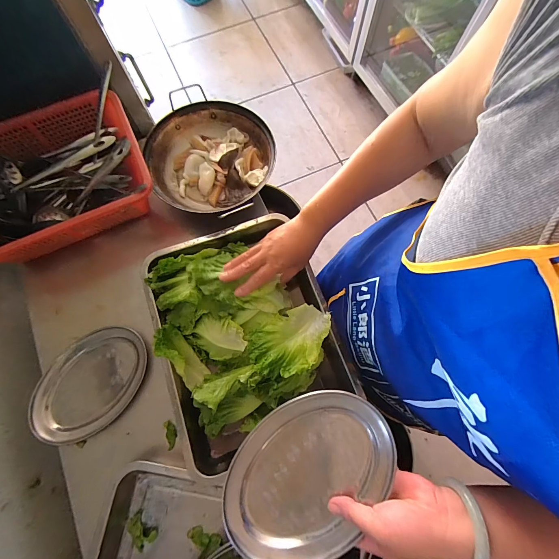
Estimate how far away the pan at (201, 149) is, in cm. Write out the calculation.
Opposite edges: (152, 127), (265, 184)
True span ~ 25.7 cm
Span in the image = sqrt((265 - 152)**2 + (184 - 127)**2) = 127 px
Focal length ~ 290 px
Depth = focal length * true span / span in the image = 290 * 25.7 / 127 = 58.7 cm
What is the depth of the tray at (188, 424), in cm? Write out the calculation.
Opposite edges: (143, 263), (227, 467)
True span ~ 37.8 cm
Span in the image = sqrt((227 - 143)**2 + (467 - 263)**2) = 221 px
Depth = focal length * true span / span in the image = 290 * 37.8 / 221 = 49.6 cm
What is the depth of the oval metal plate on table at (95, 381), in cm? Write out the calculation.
Opposite edges: (36, 438), (140, 334)
True span ~ 25.4 cm
Span in the image = sqrt((140 - 36)**2 + (438 - 334)**2) = 147 px
Depth = focal length * true span / span in the image = 290 * 25.4 / 147 = 50.1 cm
